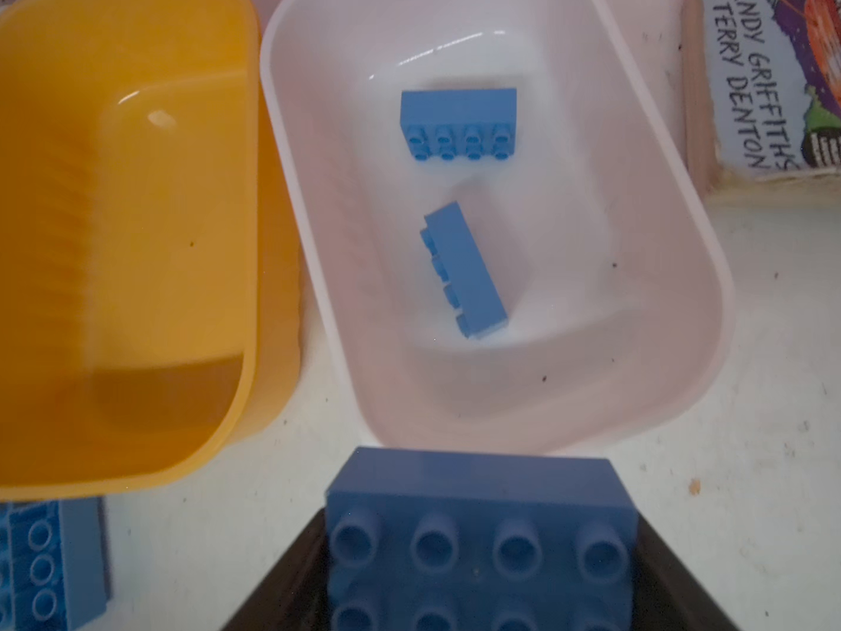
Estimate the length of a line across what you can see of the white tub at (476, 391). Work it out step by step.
Physical size ≈ 16.3 cm
Edges: (303, 241), (674, 146)
Size in the image = √((674 − 303)² + (241 − 146)²) = 383 px
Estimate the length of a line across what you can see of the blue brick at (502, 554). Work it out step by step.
Physical size ≈ 5.6 cm
Edges: (329, 546), (631, 561)
Size in the image = √((631 − 329)² + (561 − 546)²) = 302 px
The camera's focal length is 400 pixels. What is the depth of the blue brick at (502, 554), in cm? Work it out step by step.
Depth = focal length × physical size / size in the image = 400 × 5.6 / 302 = 7.4 cm
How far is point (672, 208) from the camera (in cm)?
17.3
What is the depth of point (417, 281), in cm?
23.0
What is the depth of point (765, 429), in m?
0.207
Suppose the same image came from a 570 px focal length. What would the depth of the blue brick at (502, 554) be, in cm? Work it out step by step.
Depth = focal length × physical size / size in the image = 570 × 5.6 / 302 = 10.6 cm
